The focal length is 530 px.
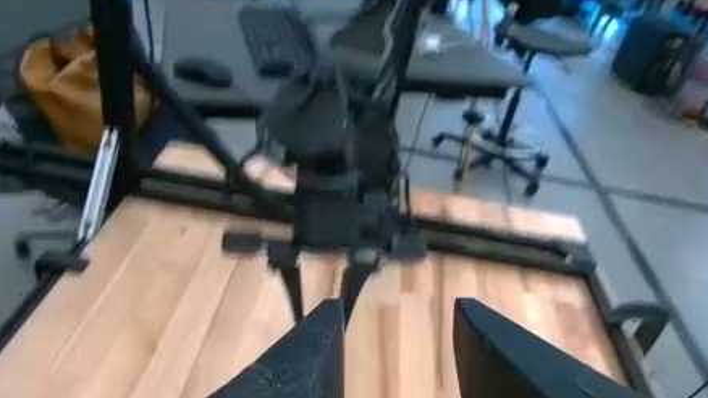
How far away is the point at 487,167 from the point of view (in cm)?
304.5

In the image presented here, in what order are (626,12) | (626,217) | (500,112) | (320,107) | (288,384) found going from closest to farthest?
1. (288,384)
2. (320,107)
3. (626,217)
4. (500,112)
5. (626,12)

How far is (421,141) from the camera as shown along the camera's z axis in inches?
123.83

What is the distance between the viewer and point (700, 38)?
4.494m

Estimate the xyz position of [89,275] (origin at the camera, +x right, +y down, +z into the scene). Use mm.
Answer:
(-333, 97, 655)

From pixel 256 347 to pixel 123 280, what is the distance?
0.196 metres

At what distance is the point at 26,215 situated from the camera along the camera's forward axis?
196.4 cm

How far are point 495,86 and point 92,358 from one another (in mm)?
932

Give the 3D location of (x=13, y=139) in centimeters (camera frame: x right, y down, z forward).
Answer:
(-53.6, -9.2, 82.9)

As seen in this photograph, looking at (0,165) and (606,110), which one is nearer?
(0,165)

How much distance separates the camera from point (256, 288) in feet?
2.254

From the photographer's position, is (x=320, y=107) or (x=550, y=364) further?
(x=320, y=107)

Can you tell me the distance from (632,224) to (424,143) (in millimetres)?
1228

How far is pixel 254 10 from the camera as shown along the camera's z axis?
1448 millimetres

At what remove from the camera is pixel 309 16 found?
131.3 centimetres

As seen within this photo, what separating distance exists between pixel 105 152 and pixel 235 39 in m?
0.621

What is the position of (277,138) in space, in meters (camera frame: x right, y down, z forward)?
(-0.059, -0.046, 0.406)

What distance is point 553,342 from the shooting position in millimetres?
696

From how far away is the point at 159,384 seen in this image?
542 millimetres

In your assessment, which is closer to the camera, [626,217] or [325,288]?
[325,288]

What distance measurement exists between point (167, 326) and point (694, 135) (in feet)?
15.360

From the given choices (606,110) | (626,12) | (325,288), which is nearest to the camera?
(325,288)

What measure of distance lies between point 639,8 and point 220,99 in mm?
5102
